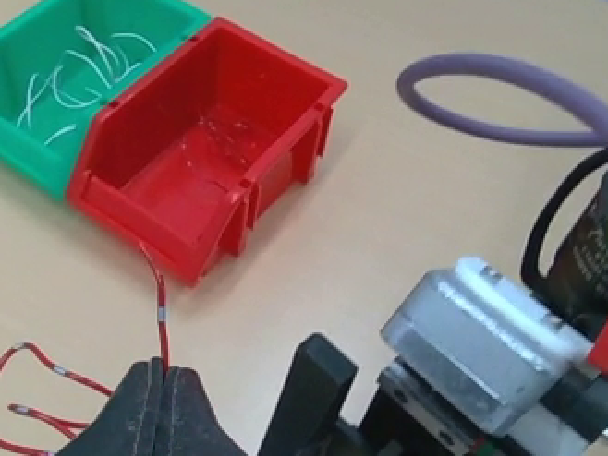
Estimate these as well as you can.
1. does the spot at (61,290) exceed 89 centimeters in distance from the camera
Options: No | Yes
No
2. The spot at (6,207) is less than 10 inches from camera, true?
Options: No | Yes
No
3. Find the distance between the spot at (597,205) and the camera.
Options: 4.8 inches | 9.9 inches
9.9 inches
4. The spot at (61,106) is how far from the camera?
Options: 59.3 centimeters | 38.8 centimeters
59.3 centimeters
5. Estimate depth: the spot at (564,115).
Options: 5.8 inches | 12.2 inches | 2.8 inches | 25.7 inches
25.7 inches
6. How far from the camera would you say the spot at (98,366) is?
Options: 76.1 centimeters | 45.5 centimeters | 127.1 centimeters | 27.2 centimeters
45.5 centimeters
